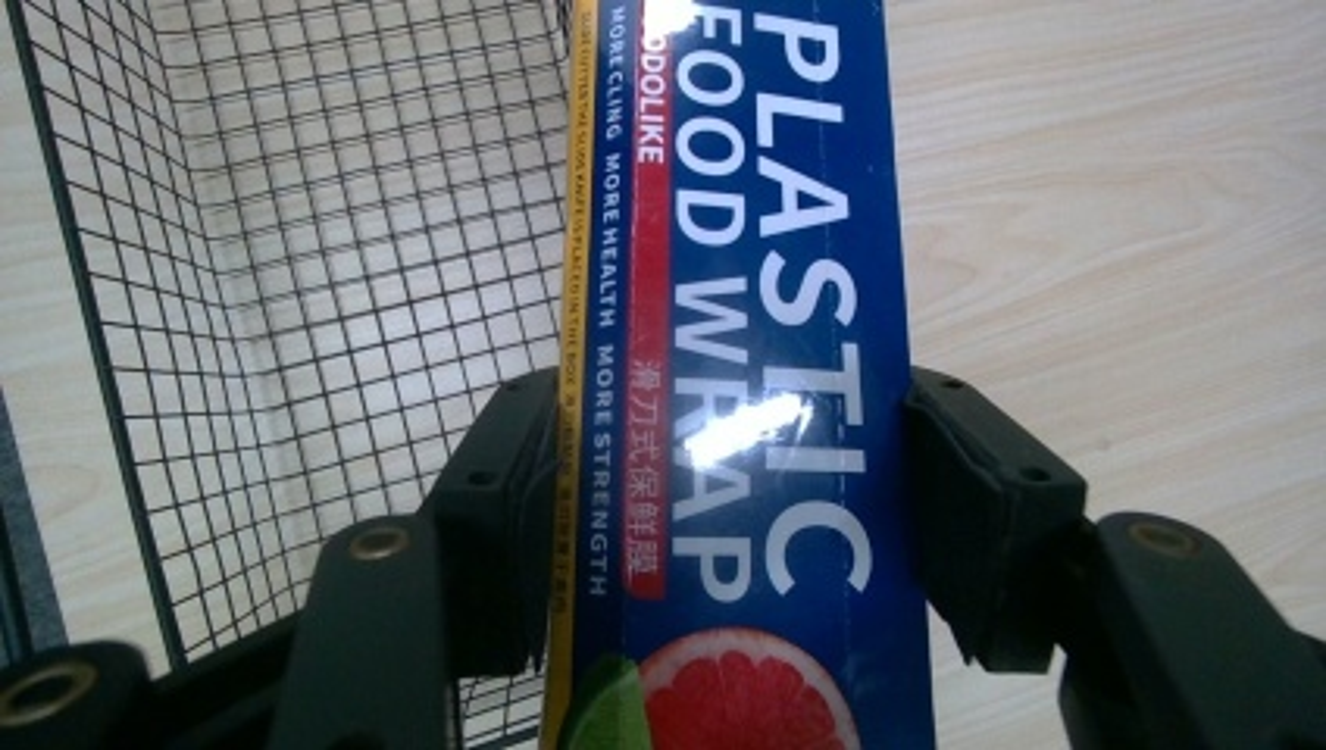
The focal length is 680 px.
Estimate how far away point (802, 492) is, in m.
0.087
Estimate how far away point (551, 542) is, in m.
0.085
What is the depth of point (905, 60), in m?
0.288
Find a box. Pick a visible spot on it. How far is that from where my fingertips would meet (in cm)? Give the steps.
Where the fingertips would meet: pixel (721, 420), depth ≈ 11.4 cm
Box: pixel (739, 604), depth ≈ 8.2 cm
Forward = object depth - fingertip depth = 8.2 - 11.4 = -3.2 cm
Right of the fingertips ≈ 0.0 cm
Down from the fingertips ≈ 2.0 cm
Distance = √(forward² + right² + down²) = √((-3.2)² + 0.0² + 2.0²) = 3.8 cm
